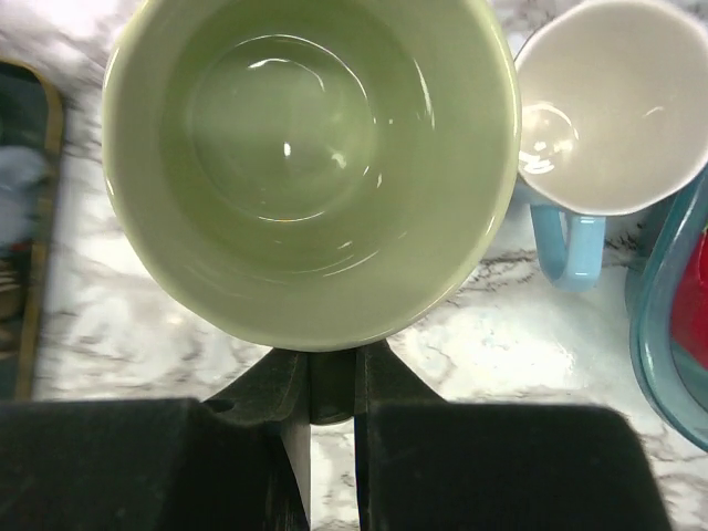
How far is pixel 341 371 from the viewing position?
0.118 meters

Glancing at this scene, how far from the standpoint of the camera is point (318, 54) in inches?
5.90

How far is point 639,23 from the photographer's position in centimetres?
16.6

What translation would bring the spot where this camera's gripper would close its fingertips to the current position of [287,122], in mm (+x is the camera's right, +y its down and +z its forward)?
(-20, -73, 10)

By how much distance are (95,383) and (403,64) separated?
1.145ft

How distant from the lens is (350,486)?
0.331 metres

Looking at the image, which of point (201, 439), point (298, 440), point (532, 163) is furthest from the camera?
point (532, 163)

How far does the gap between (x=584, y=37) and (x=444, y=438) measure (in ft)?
0.645

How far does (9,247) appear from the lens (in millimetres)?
302

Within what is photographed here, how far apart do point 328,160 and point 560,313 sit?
0.673 feet

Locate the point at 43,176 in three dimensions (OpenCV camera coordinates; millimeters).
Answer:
(-218, -64, 298)

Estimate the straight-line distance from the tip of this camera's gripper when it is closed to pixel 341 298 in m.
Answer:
0.035

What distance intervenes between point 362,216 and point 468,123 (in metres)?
0.053

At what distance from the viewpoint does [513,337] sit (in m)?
0.297

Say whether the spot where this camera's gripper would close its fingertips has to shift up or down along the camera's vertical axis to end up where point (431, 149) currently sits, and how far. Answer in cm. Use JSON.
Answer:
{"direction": "up", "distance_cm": 5.4}

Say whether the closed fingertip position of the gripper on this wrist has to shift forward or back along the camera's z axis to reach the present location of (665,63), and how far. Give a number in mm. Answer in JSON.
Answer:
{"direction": "forward", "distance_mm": 23}

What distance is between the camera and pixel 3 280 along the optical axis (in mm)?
321

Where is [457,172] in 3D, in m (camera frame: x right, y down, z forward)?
(0.026, -0.025, 0.112)

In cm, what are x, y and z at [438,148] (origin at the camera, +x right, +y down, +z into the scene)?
(2.3, -3.3, 12.2)

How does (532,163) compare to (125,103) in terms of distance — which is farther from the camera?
(532,163)

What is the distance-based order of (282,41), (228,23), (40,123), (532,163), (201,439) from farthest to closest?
(40,123) > (532,163) > (282,41) > (228,23) > (201,439)

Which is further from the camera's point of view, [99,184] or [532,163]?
[99,184]

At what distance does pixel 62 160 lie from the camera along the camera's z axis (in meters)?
0.312

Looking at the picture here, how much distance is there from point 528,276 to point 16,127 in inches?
15.01

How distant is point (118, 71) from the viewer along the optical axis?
8.4cm

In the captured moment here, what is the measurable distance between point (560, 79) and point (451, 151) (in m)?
0.139
